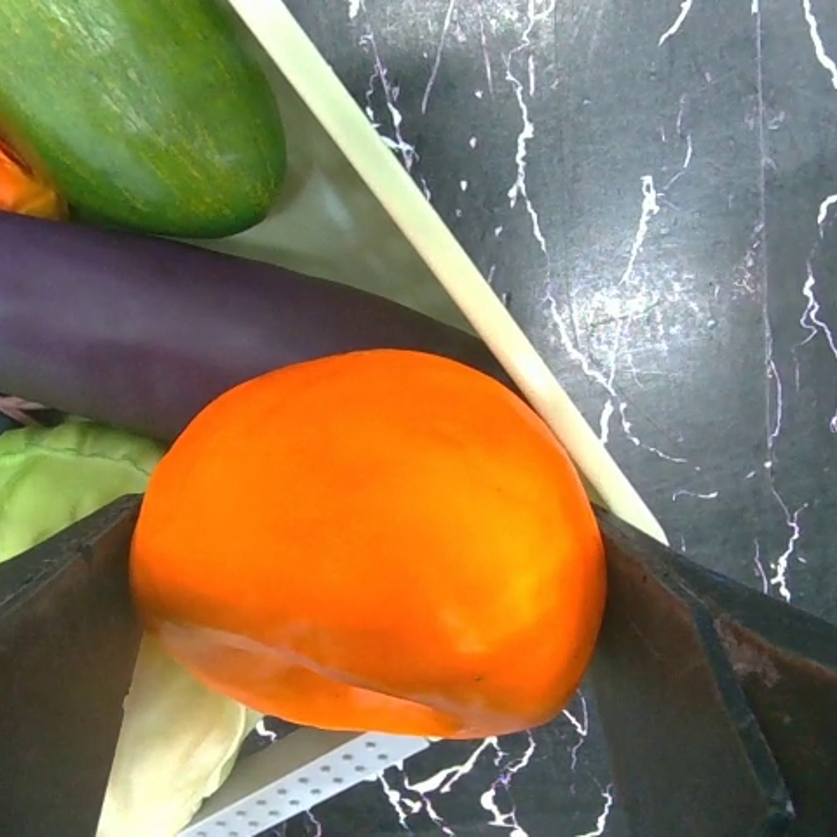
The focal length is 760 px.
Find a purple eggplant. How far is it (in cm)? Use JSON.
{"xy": [110, 323], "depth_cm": 14.7}
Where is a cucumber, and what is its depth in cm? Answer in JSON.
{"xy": [115, 86], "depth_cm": 13.9}
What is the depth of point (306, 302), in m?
0.162
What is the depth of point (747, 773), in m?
0.078
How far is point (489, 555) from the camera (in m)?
0.099
